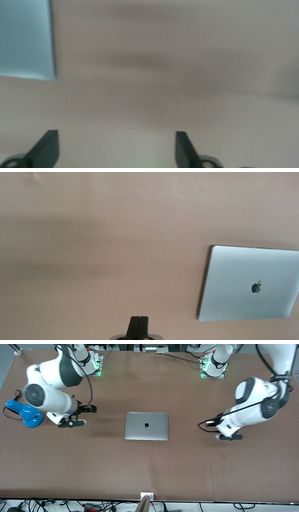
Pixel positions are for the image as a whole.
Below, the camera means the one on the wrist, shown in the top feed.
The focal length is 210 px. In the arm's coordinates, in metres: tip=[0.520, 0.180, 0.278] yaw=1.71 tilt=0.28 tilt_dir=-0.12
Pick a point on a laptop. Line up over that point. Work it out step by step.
Laptop: pixel (5, 24)
Spot straight below the gripper: (135, 40)
Error right in the image ≈ -0.268 m
Error up in the image ≈ 0.035 m
Image right, in the arm's axes = (cos(yaw), sin(yaw)) = (cos(1.71), sin(1.71)) = (-0.139, 0.990)
Image up, in the arm's axes = (-sin(yaw), cos(yaw)) = (-0.990, -0.139)
Move = error right × image right + error up × image up = -0.268 × (-0.139, 0.990) + 0.035 × (-0.990, -0.139) = (0.003, -0.270) m
New position = tip + move = (0.520, 0.180) + (0.003, -0.270) = (0.523, -0.090) m
Length of the move = √(0.003² + (-0.270)²) = 0.270 m
Lined up already (within 0.02 m)? 0.270 ≥ 0.02, so no
